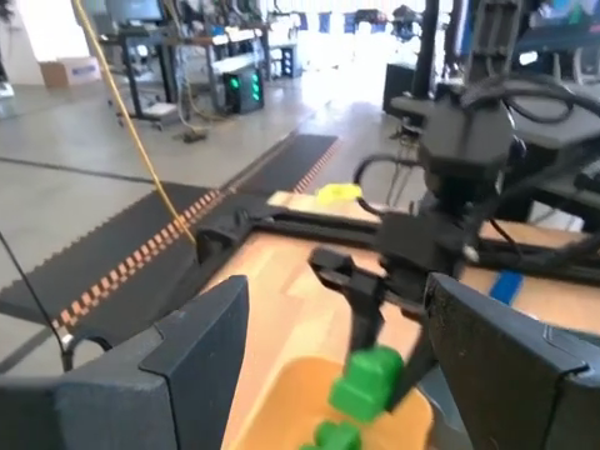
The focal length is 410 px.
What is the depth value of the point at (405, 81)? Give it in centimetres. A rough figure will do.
The camera is 398cm from the point at (405, 81).
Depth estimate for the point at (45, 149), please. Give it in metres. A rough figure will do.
I'd estimate 3.85m.
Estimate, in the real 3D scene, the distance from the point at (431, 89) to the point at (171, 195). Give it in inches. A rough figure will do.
That's roughly 90in.
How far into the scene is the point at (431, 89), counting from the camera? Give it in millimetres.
The point at (431, 89) sits about 1056mm away.
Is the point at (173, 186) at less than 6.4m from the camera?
yes
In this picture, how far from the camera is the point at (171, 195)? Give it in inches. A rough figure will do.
Depth: 116in.
